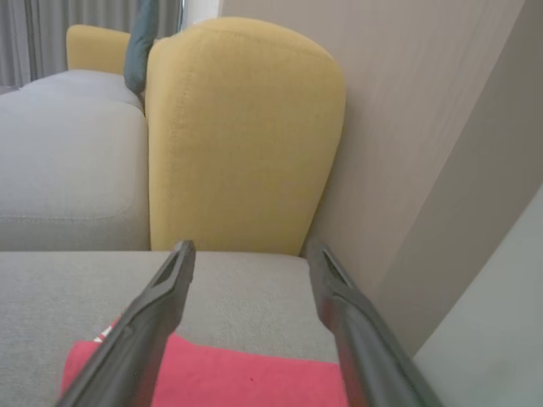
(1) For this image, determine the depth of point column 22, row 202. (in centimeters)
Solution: 42.1
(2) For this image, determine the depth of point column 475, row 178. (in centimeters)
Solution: 39.1
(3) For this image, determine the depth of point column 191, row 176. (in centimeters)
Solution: 42.6
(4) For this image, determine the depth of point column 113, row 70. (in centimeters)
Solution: 225.3
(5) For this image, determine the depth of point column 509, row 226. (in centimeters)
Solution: 49.6
